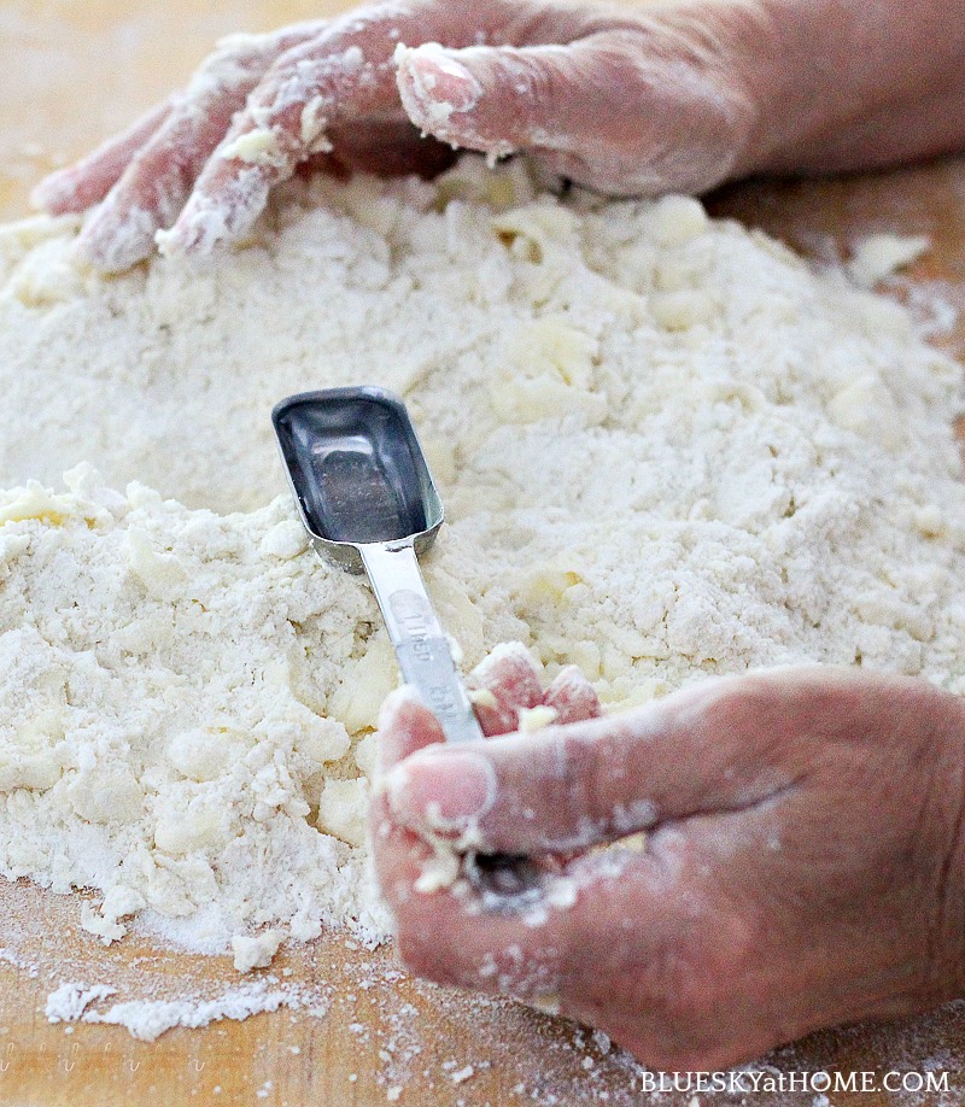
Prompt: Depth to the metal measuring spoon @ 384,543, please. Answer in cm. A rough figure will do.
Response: 32

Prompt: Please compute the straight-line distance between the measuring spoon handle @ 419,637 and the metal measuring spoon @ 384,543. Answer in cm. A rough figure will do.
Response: 3

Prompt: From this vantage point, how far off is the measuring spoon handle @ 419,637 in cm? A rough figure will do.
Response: 29

